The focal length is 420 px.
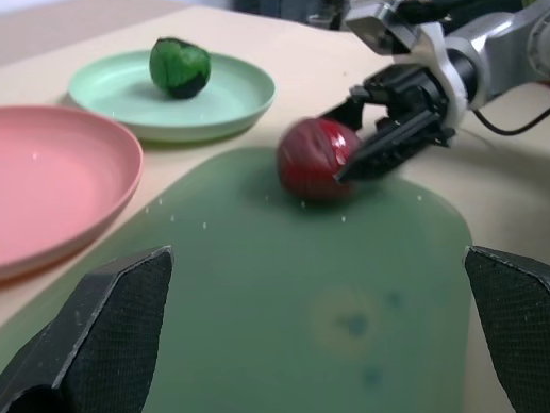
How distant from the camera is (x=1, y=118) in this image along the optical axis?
0.333 metres

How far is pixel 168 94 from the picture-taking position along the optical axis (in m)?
0.421

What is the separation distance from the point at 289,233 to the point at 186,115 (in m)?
0.190

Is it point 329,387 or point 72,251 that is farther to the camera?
point 72,251

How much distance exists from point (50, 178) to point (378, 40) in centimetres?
25.5

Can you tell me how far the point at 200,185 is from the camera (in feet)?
1.017

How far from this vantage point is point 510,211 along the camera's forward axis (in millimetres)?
311

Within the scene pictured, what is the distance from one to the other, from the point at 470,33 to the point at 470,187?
0.381 ft

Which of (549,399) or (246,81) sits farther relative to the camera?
(246,81)

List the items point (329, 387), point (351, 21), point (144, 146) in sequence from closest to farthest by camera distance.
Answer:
point (329, 387) → point (351, 21) → point (144, 146)

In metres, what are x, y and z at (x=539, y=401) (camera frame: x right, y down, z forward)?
(0.046, 0.034, 0.071)

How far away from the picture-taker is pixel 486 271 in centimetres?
9.1

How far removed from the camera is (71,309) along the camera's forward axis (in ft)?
0.222

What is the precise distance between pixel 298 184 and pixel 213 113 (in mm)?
165

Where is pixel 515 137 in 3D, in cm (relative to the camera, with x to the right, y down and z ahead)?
(24.0, -6.9, 41.6)

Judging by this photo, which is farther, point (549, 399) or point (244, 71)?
point (244, 71)

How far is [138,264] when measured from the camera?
0.081 metres

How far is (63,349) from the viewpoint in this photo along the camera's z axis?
0.196 ft

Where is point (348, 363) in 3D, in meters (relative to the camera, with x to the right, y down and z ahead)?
(0.035, 0.075, 0.197)

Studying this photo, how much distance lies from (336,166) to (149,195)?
133 mm

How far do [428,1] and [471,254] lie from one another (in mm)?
237

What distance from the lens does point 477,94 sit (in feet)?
1.050

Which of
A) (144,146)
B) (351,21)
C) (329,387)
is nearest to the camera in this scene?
(329,387)
